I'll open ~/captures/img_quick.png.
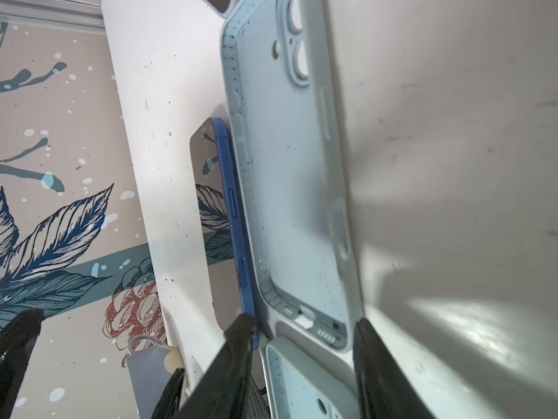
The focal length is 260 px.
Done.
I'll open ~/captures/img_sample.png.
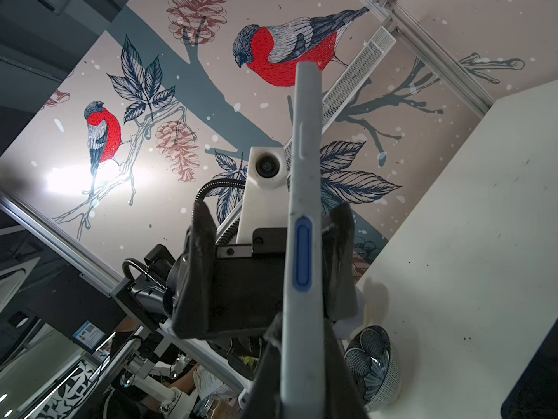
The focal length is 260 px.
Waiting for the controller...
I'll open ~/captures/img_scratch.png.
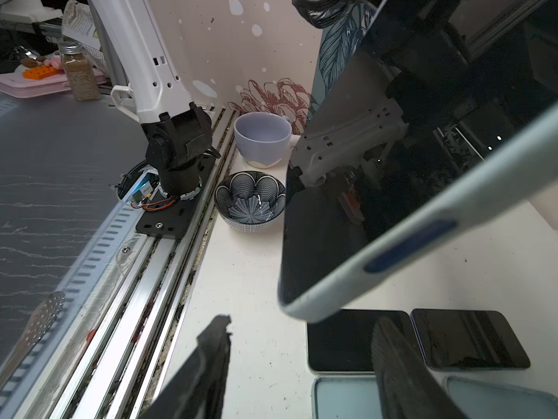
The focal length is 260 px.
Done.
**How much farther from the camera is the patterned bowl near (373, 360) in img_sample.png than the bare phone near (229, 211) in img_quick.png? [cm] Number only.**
27.2

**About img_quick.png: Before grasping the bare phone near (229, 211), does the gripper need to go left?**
Yes.

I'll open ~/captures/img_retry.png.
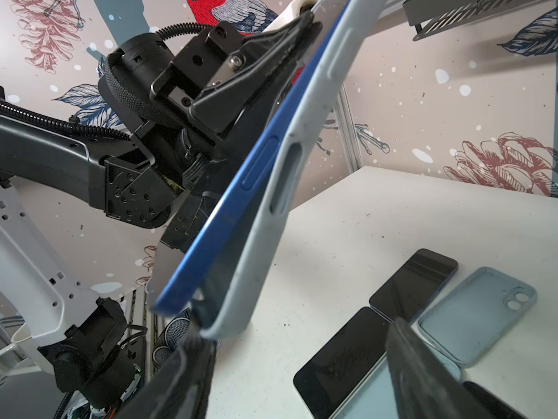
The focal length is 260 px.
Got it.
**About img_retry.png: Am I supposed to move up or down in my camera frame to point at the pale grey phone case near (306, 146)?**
up

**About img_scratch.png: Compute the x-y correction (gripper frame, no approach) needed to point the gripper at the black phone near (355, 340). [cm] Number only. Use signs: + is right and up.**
(6.9, -23.2)

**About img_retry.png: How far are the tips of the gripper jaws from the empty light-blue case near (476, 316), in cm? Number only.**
36.1

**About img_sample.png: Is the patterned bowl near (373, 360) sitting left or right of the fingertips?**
right

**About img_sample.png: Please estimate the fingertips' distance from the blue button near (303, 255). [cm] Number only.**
3.4

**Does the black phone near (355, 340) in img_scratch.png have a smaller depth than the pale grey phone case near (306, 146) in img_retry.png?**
No.

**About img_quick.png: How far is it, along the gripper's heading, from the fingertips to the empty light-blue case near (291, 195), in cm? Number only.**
5.4

